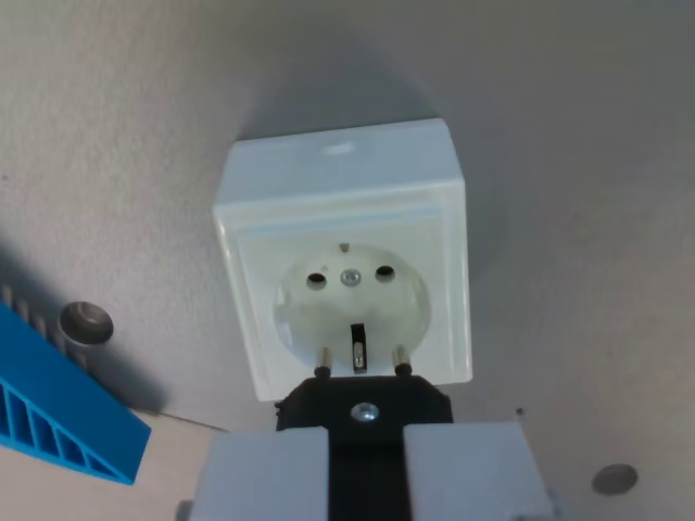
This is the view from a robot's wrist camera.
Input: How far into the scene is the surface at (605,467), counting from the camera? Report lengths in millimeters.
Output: Somewhere near 264 millimeters.
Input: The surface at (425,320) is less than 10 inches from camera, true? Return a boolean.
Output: true
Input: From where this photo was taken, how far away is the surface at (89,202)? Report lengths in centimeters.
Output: I'd say 21.5 centimeters.
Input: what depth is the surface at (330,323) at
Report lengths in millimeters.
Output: I'd estimate 195 millimeters.
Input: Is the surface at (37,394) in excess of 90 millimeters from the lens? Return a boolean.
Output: true
